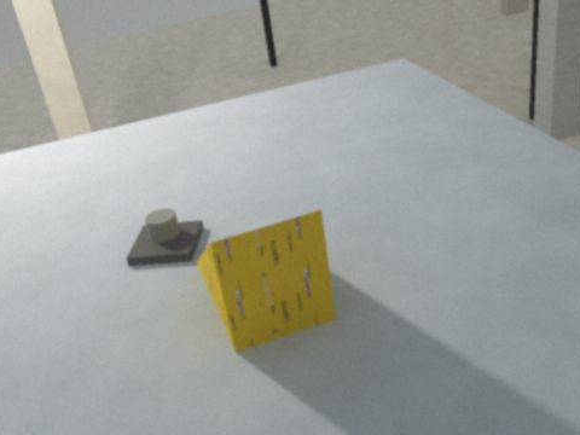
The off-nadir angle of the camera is 61°.
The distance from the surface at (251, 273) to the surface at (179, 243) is 7.4 inches.
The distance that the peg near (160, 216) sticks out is 0.9 inches.
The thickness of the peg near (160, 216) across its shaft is 1.3 inches.
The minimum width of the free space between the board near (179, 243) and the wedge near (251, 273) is 0.2 inches.
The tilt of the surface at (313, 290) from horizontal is 90°.
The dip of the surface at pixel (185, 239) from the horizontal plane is 1°.
